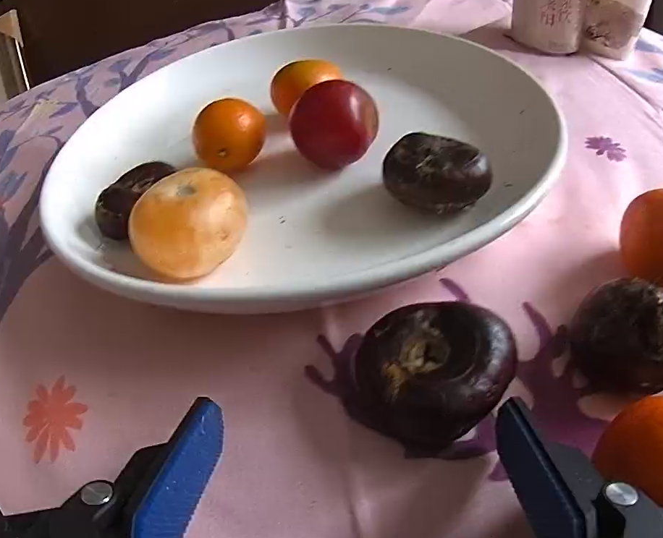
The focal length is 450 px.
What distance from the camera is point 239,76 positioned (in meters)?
0.281

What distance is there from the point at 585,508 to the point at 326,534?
7.0cm

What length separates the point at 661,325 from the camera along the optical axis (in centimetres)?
10.7

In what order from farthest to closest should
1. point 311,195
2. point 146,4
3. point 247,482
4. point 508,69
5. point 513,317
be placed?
point 146,4 → point 508,69 → point 311,195 → point 513,317 → point 247,482

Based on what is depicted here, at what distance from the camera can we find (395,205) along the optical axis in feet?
0.600

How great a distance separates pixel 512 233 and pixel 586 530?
0.438ft

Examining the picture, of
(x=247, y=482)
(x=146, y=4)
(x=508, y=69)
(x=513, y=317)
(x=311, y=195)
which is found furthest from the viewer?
(x=146, y=4)

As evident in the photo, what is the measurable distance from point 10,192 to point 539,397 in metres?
0.335

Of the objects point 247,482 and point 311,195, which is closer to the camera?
point 247,482

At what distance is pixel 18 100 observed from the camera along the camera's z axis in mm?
379

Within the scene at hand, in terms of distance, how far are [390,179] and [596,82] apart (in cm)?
23.4

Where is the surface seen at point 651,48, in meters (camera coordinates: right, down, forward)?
(0.311, -0.226, 0.316)

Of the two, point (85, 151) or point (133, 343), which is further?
point (85, 151)

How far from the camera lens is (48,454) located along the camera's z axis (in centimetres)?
12.5

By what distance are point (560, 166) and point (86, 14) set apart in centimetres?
106.8

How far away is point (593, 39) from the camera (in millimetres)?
312

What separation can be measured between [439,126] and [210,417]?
0.629 ft

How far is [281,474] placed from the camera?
11.8cm

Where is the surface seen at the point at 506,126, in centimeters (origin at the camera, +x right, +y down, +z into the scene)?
(8.8, -7.4, 20.8)

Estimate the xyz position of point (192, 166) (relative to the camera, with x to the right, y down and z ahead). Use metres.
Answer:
(-0.075, -0.055, 0.227)

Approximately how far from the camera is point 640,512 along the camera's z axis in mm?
56

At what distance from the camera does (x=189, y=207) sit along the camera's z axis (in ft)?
0.470

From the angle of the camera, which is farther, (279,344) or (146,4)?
(146,4)
